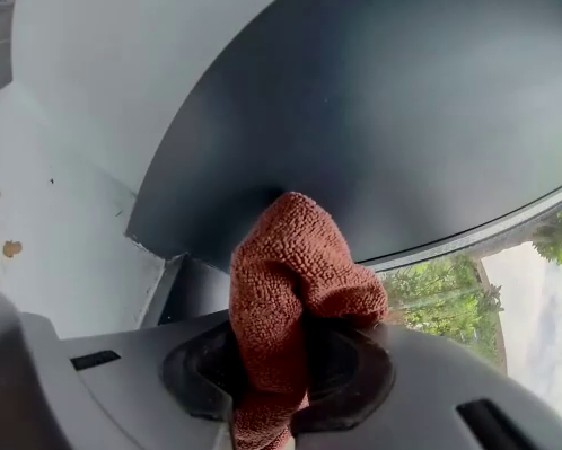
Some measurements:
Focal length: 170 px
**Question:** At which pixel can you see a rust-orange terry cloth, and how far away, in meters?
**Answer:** <292, 274>, 0.073 m

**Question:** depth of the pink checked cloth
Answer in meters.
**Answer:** pink checked cloth not visible

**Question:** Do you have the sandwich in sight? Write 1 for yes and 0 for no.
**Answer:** 0

